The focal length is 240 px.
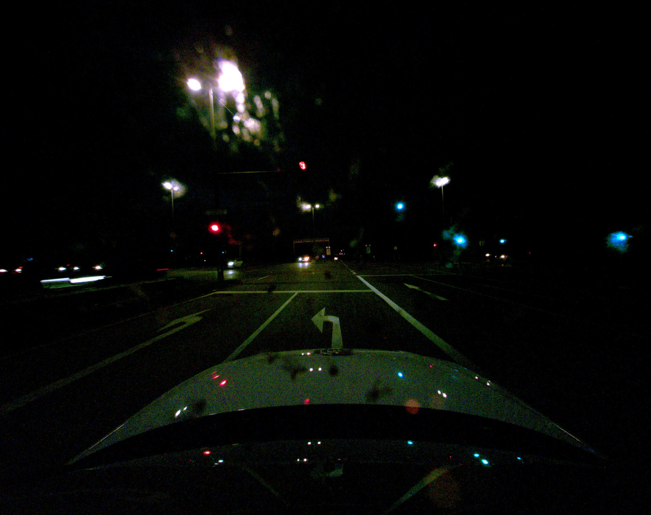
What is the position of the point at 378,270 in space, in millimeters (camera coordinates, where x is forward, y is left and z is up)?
(23533, -4667, -1371)

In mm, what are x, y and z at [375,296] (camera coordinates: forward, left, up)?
(8905, -1653, -1448)

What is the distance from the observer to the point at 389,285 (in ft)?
39.2

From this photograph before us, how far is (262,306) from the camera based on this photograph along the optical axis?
300 inches

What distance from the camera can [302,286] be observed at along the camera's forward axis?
12323 mm

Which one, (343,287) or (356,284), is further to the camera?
(356,284)

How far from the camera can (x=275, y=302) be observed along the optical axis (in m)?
8.20

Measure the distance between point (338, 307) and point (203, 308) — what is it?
13.7ft

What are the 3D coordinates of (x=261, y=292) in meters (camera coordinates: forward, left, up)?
(10.44, 2.93, -1.55)

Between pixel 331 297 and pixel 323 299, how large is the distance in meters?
0.41

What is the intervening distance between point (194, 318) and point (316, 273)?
15.4 meters

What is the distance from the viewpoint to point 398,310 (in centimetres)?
668

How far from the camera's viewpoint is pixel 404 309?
6.70m

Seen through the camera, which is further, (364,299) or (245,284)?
(245,284)

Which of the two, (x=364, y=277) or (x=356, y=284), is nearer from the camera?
(x=356, y=284)

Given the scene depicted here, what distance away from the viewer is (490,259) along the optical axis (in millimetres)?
38135

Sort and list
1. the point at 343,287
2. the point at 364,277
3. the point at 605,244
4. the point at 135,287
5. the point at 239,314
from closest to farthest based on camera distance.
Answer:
the point at 239,314
the point at 135,287
the point at 343,287
the point at 364,277
the point at 605,244

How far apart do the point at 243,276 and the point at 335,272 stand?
789 centimetres

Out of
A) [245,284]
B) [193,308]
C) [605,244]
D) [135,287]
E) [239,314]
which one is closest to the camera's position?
[239,314]

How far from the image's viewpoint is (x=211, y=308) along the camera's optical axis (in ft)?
24.5

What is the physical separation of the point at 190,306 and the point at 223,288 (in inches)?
173

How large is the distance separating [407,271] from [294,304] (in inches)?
594

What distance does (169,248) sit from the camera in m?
33.0
